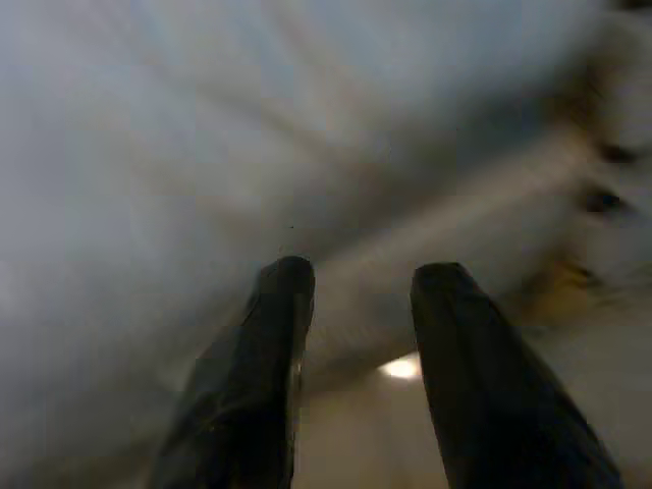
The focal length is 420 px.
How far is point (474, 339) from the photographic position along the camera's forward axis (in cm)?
6.7

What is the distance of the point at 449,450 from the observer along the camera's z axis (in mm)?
70

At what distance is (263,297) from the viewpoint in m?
0.075

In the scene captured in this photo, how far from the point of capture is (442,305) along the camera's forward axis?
7.9cm

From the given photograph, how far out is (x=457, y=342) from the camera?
0.231 ft

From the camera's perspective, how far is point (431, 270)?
9.3 cm

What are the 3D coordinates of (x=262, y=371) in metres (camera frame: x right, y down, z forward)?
(-0.009, 0.018, 0.060)

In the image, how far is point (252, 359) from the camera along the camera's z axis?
61 mm

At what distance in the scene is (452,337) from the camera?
7.2 cm

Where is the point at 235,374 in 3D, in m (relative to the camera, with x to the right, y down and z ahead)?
(-0.013, 0.018, 0.059)

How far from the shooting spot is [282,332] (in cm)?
6.7
